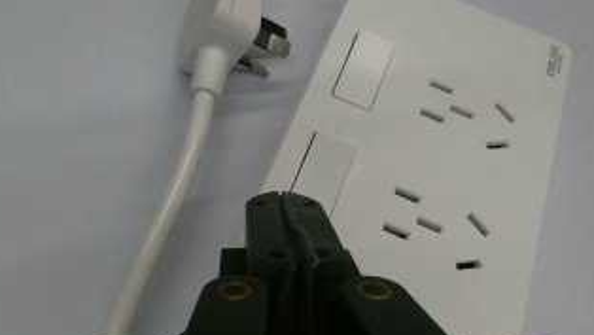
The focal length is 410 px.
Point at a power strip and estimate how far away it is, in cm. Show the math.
Location: (417, 148)
Endpoints: (299, 110), (542, 209)
Span in pixels = sqrt((542 - 299)**2 + (209 - 110)**2) = 262 px
Real span ~ 8.3 cm
Distance from the camera = focal length * real span / span in pixels = 410 * 8.3 / 262 = 13.0 cm
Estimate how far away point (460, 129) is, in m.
0.14
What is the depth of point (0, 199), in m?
0.14
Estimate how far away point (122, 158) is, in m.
0.15
